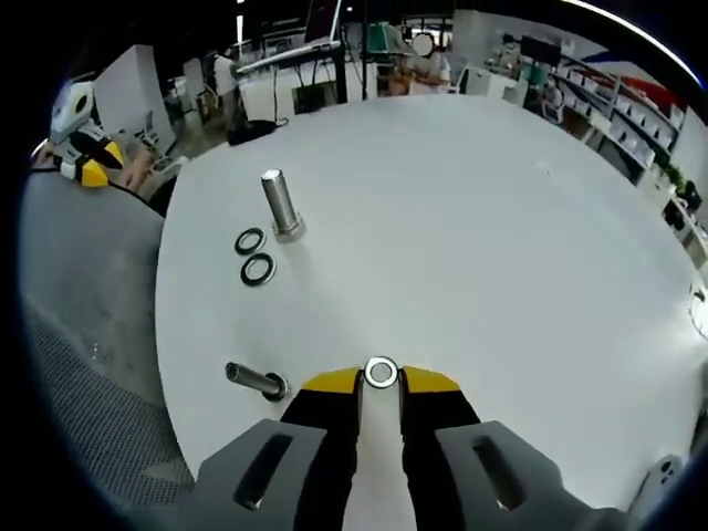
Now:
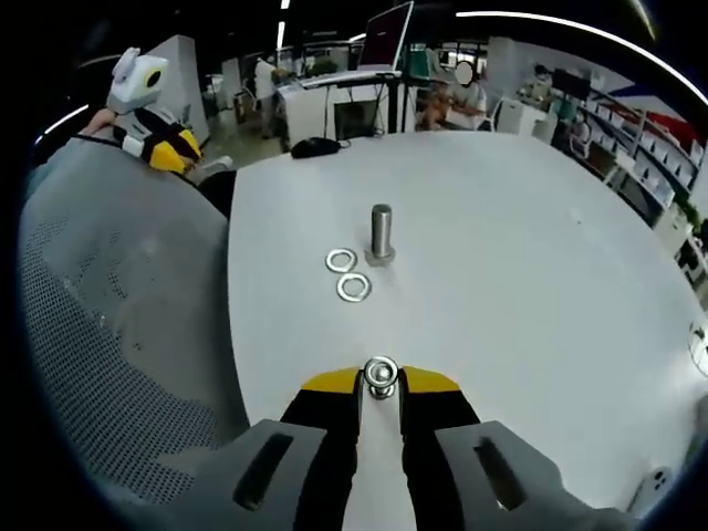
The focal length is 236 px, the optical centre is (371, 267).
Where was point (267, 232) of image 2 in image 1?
[193, 224]
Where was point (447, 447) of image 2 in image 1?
on the gripper
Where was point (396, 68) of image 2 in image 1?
[334, 38]
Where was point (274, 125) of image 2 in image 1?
[238, 119]
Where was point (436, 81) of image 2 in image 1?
[395, 54]
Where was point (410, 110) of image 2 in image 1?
[372, 86]
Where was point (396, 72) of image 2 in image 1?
[333, 42]
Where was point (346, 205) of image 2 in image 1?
hidden
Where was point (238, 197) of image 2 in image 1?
[177, 194]
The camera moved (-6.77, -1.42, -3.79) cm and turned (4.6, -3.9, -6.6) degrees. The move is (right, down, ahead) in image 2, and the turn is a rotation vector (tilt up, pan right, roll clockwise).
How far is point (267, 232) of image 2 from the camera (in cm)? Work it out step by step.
Same point in image 1: (193, 224)
Lens distortion: too large to triangulate
Estimated depth: about 30.3 cm
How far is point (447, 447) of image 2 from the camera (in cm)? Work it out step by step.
Same point in image 1: it moves with the camera, so can't triangulate
Estimated depth: about 4.7 cm
